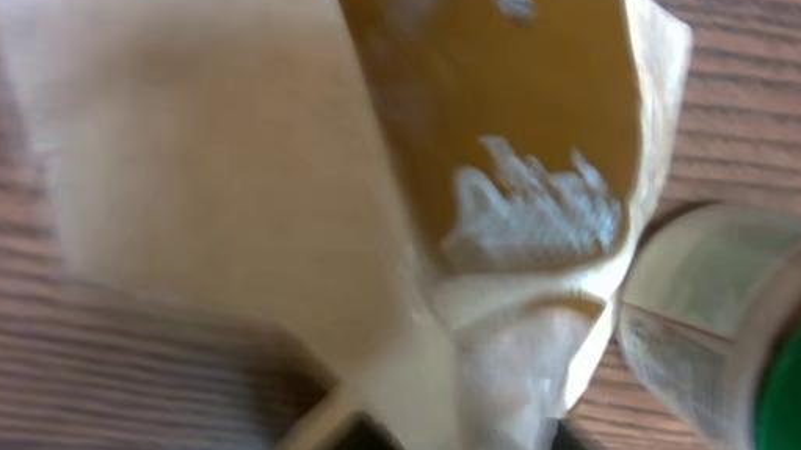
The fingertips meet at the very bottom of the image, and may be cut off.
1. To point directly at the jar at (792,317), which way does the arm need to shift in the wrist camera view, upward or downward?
Up
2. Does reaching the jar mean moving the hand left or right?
Right
